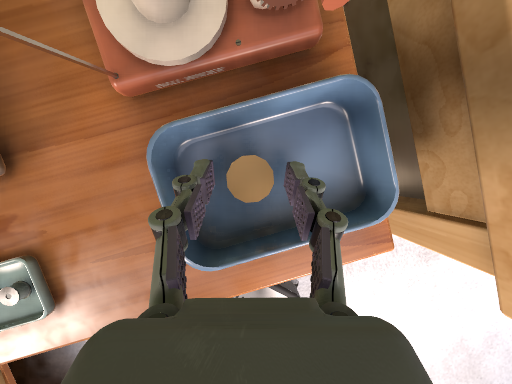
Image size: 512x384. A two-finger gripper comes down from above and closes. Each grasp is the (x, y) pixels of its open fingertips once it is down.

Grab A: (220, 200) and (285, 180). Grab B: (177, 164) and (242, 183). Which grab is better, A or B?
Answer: A

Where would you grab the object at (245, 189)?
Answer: [[219, 191], [279, 164]]

